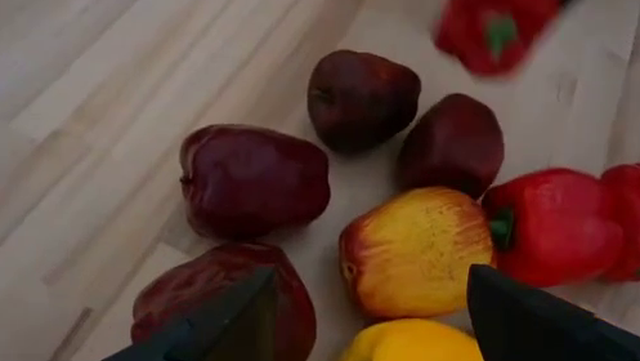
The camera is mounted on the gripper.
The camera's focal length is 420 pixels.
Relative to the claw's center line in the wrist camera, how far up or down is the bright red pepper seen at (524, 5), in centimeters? Looks like 8.2cm up.
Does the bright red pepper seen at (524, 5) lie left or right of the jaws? From what I can see, right.
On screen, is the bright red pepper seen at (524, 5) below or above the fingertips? The bright red pepper seen at (524, 5) appears above the fingertips in the image.
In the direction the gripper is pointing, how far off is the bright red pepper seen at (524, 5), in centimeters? About 12.6cm.
